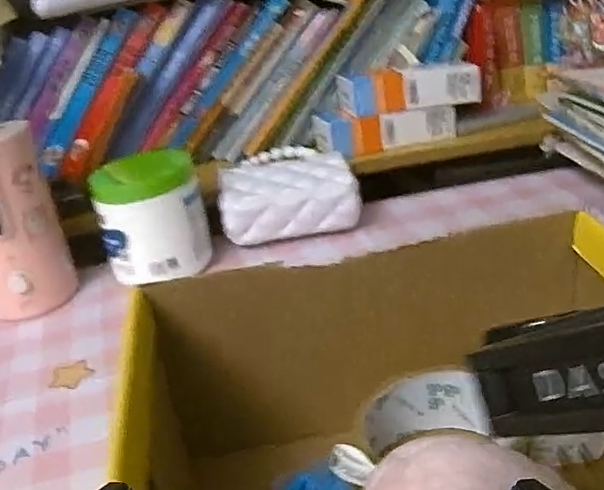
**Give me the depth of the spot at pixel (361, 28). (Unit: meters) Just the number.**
0.675

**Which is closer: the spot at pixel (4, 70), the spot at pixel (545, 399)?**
spot at pixel (545, 399)

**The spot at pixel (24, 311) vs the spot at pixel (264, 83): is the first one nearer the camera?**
Yes.

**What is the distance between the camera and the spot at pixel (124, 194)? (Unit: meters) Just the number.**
0.511

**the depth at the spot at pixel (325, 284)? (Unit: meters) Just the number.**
0.319

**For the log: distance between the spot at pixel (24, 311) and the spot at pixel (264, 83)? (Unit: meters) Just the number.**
0.336

